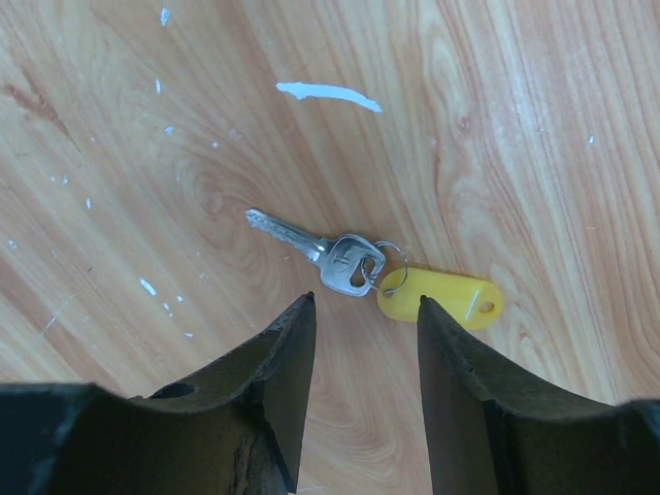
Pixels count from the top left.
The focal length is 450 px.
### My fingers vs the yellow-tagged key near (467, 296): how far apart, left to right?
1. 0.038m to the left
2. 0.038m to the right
2

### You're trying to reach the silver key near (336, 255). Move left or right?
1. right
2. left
2

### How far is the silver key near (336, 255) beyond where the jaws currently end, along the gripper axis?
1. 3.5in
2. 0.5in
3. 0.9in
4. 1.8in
3

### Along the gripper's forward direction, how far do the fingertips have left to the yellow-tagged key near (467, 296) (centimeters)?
1.3cm

